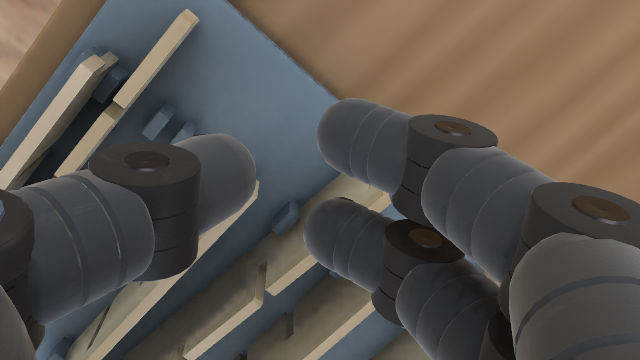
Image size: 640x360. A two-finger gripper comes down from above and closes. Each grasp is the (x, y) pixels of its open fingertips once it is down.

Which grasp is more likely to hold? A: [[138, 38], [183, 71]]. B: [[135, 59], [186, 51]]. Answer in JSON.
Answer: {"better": "A", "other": "too_narrow"}

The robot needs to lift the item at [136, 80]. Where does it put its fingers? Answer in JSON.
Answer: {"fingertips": [[139, 26], [192, 69]]}

